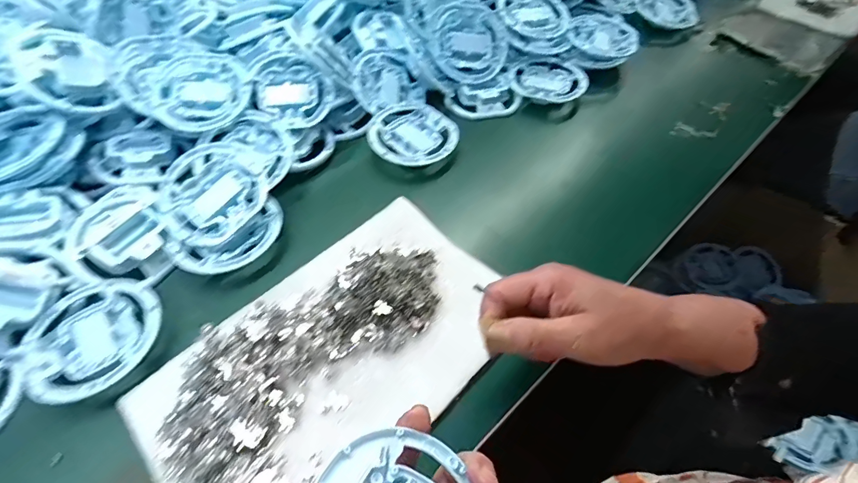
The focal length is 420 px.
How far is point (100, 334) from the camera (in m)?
0.349
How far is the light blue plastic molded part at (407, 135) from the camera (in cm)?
50.1
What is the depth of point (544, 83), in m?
0.569
